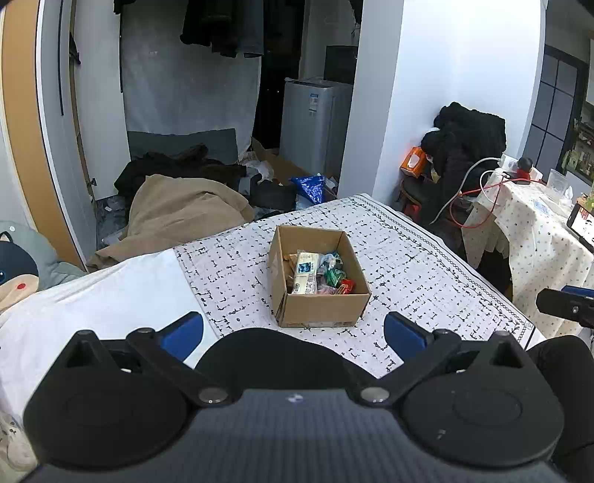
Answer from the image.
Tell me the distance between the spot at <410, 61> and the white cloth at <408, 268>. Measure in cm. 92.5 cm
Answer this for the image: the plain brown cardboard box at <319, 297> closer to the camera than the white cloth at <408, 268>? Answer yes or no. yes
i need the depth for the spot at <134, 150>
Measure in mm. 1627 mm
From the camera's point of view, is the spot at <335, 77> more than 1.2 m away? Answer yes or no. yes
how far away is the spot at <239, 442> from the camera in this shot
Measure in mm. 43 mm
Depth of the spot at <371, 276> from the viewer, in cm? 64.0 cm
